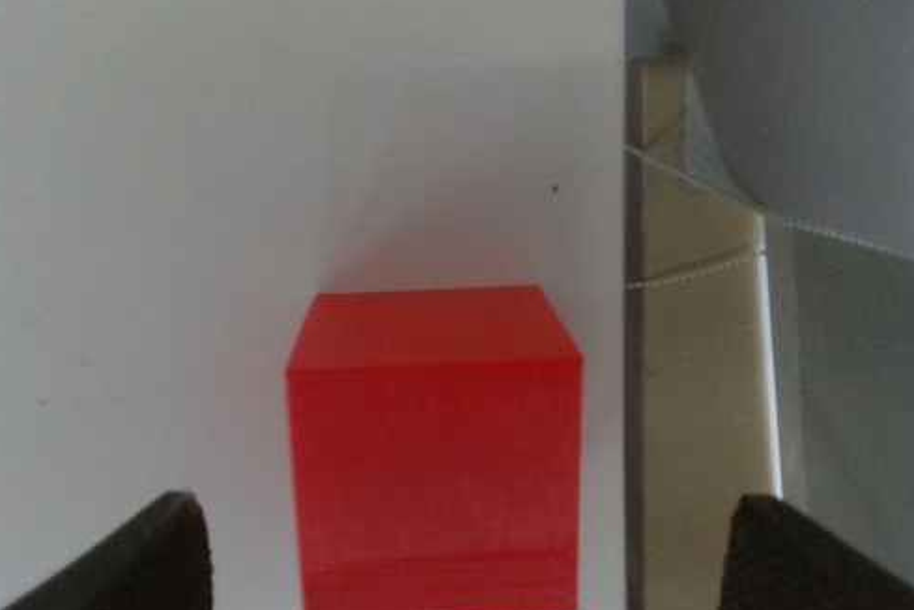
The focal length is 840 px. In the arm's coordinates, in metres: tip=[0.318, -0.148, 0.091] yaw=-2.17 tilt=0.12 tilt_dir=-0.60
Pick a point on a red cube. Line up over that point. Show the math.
Red cube: at (434, 451)
Going straight down, the gripper lands at: (463, 476)
Error right in the image ≈ -0.004 m
Error up in the image ≈ 0.004 m
Image right, in the arm's axes = (cos(yaw), sin(yaw)) = (cos(-2.17), sin(-2.17)) = (-0.564, -0.826)
Image up, in the arm's axes = (-sin(yaw), cos(yaw)) = (0.826, -0.564)
Move = error right × image right + error up × image up = -0.004 × (-0.564, -0.826) + 0.004 × (0.826, -0.564) = (0.006, 0.001) m
Goal = tip + move = (0.318, -0.148) + (0.006, 0.001) = (0.324, -0.147) m
Distance to move = √(0.006² + 0.001²) = 0.006 m
Lined up already (within 0.02 m)? 0.006 < 0.02, so yes
